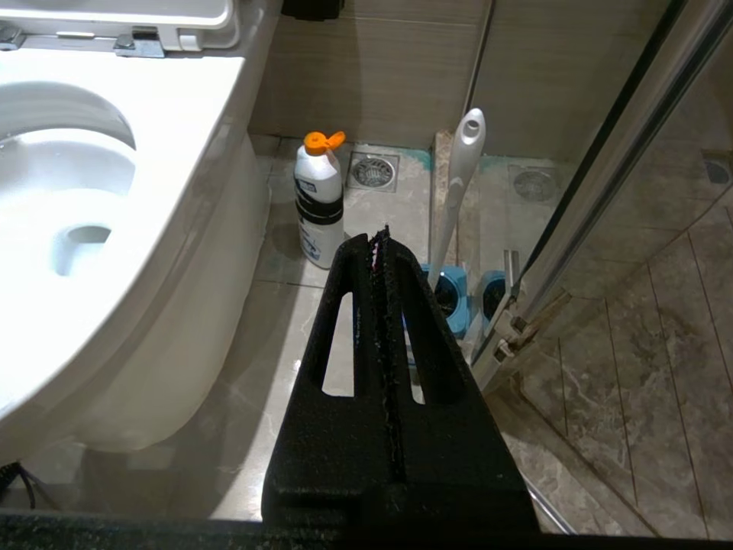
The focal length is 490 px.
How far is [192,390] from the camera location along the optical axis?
61.5cm

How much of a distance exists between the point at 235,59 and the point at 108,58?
0.140m

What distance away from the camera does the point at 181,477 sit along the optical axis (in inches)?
24.98

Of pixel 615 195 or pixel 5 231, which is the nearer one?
pixel 615 195

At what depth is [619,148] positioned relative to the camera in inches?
11.60

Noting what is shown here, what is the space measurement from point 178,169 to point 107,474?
46.5 centimetres

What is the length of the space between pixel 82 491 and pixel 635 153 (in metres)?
0.732

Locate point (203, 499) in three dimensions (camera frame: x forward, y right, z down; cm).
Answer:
(62.1, -21.4, 29.4)

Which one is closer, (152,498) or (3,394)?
(3,394)

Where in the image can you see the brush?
(458, 182)

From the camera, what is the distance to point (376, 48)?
0.853 metres

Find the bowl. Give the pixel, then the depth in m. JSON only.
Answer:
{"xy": [24, 230], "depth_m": 0.547}

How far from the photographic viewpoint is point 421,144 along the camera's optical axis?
3.342ft

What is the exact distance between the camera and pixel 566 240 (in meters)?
0.353

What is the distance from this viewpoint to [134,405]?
0.492 metres

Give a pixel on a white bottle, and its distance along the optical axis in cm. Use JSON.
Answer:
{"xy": [319, 202], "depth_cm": 69.9}

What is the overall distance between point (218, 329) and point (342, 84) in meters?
0.521

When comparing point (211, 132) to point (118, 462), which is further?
point (118, 462)

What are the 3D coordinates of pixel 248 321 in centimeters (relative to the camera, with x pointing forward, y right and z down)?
(76.8, -18.9, 7.4)

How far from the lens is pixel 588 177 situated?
32.9 cm
